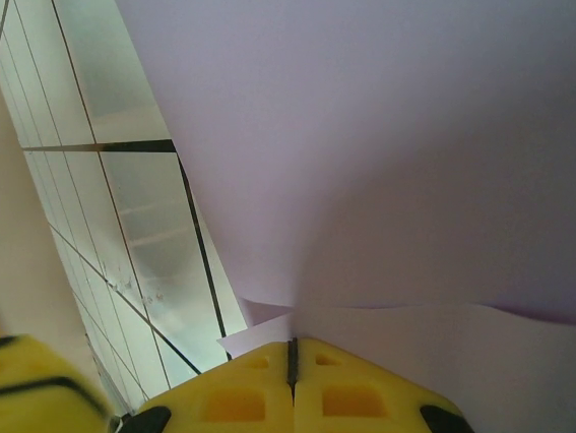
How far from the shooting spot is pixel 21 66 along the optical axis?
0.991 feet

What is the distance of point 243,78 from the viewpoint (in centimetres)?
8.2

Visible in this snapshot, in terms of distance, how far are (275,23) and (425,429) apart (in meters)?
0.068

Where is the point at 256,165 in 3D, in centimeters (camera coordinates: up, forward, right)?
(1.1, 8.9, -0.7)

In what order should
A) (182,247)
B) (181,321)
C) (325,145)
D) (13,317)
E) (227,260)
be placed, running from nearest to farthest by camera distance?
(325,145) → (227,260) → (182,247) → (181,321) → (13,317)

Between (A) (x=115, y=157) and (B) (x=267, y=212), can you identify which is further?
(A) (x=115, y=157)

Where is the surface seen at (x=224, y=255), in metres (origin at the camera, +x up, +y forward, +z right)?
(-0.011, 0.116, -0.018)

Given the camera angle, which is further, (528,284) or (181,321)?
(181,321)

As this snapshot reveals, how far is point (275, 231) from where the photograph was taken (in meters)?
0.092

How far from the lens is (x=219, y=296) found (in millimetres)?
129

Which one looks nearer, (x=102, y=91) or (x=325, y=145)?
(x=325, y=145)

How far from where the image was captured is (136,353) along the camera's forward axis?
29.5 centimetres

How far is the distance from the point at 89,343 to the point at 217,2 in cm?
65.5

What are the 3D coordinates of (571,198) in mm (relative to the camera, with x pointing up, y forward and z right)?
(2, 42, 30)

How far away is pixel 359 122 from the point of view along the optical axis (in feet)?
0.201

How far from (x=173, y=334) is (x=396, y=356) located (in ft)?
0.466

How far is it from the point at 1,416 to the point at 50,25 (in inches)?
7.38

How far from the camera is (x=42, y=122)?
31.1cm

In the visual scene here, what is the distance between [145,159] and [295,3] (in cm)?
9.7

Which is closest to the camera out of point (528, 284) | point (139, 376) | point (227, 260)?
point (528, 284)

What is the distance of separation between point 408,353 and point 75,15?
0.560 ft

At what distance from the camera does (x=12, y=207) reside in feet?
1.759

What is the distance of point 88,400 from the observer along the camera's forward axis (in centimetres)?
8.3
